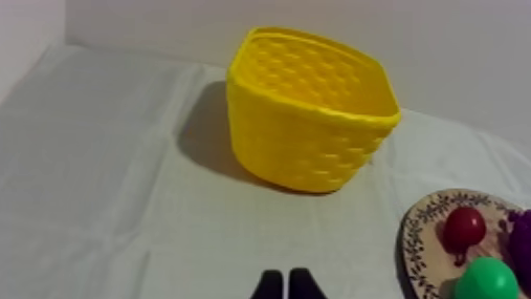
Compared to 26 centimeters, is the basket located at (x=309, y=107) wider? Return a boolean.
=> False
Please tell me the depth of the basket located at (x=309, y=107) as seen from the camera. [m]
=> 0.370
